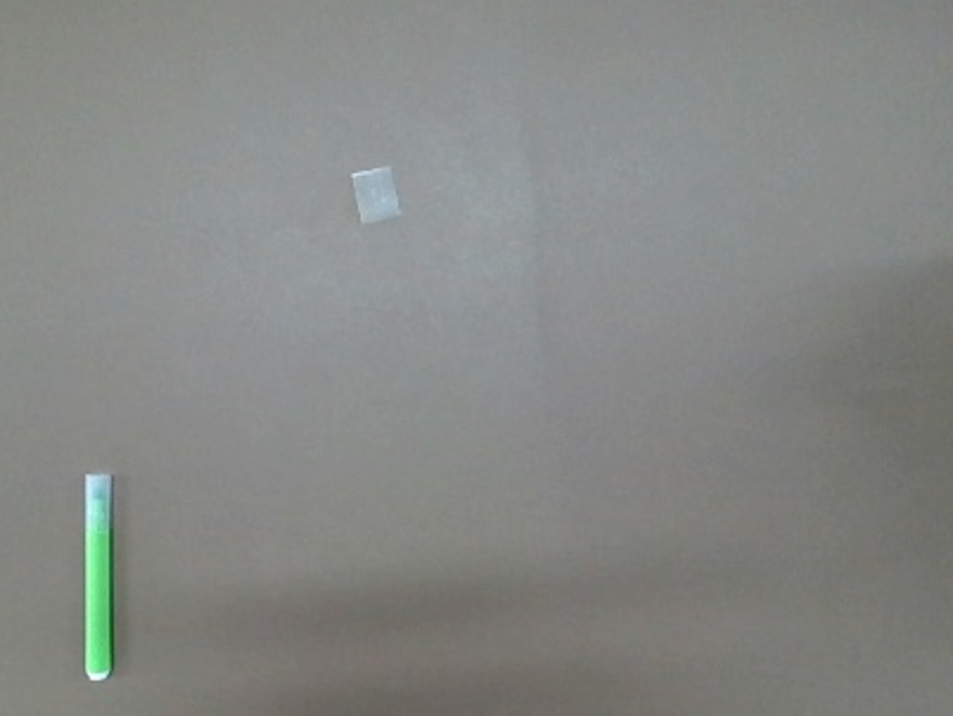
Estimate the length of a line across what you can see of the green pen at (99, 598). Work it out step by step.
Physical size ≈ 13.2 cm
Edge pixels: (99, 475), (99, 679)
Size in the image = 679 - 475 = 204 px
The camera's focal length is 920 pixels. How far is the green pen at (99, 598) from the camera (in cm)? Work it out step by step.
Distance from the camera = focal length · physical size / size in the image = 920 · 13.2 / 204 = 59.5 cm
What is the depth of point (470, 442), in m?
0.564
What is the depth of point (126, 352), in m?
0.568
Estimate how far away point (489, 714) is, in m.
0.584
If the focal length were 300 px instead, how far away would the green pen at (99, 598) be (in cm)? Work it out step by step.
Distance from the camera = focal length · physical size / size in the image = 300 · 13.2 / 204 = 19.4 cm
